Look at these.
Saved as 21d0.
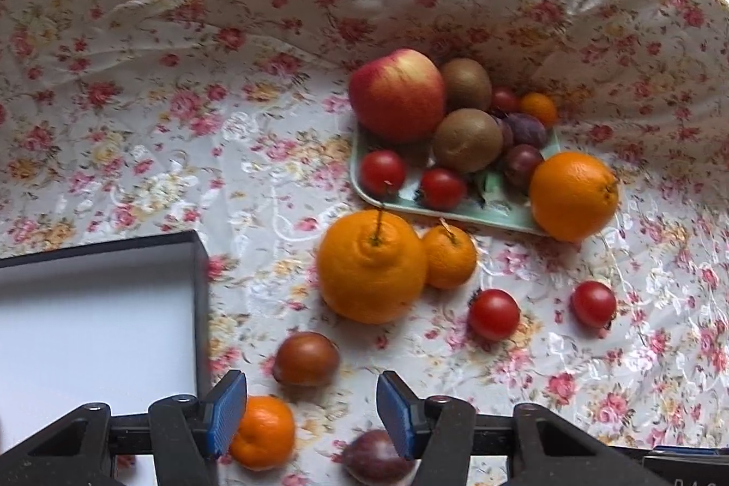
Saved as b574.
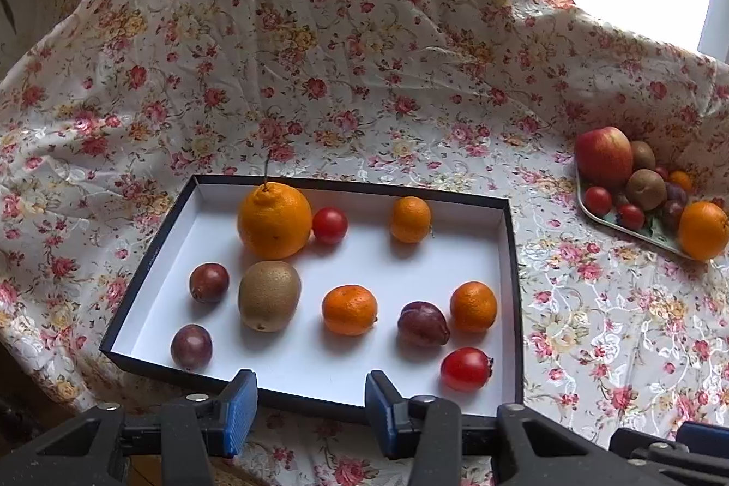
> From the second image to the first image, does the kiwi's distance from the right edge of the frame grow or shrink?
shrink
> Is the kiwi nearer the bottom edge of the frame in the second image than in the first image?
yes
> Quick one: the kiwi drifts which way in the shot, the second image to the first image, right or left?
right
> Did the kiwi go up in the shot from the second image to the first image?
yes
